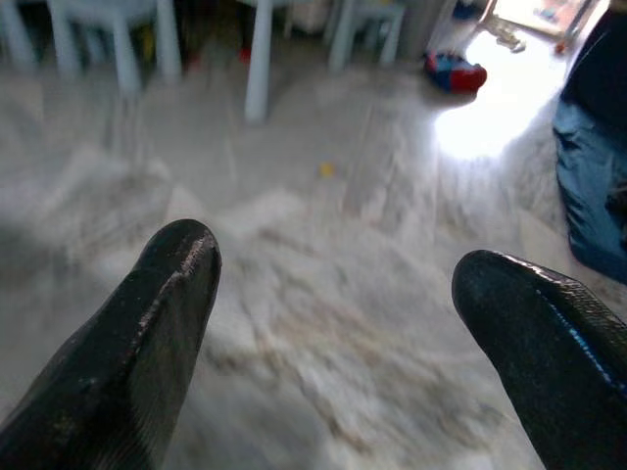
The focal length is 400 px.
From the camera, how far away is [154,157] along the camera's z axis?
1212mm

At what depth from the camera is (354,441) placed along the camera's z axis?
79.5 centimetres

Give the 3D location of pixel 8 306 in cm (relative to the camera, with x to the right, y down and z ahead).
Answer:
(-66.2, 14.8, 85.0)

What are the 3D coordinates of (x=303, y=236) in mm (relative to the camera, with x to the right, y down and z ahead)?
(-39, -3, 1112)

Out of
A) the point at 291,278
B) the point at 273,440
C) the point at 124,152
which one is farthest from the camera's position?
the point at 124,152

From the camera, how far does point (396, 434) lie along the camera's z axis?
81.9 centimetres

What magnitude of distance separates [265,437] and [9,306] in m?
0.61

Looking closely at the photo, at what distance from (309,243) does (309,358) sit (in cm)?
33.1

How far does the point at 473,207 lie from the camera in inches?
53.55

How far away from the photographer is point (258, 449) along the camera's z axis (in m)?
0.75

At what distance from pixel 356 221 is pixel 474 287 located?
1100mm

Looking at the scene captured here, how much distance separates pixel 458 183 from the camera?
1.43 m

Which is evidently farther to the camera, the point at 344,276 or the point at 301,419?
the point at 344,276

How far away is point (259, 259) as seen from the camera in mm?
1030

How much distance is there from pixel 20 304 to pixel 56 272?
3.63 inches

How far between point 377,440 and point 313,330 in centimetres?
26.5

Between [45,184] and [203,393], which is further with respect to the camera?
[45,184]

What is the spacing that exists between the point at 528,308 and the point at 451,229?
1243 millimetres

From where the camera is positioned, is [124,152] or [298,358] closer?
[298,358]

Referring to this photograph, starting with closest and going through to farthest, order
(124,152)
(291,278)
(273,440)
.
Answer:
(273,440), (291,278), (124,152)

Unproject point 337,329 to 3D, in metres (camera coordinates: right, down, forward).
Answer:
(0.048, 0.217, 0.945)

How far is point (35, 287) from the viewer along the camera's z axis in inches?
34.66

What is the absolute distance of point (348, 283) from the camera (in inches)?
40.82
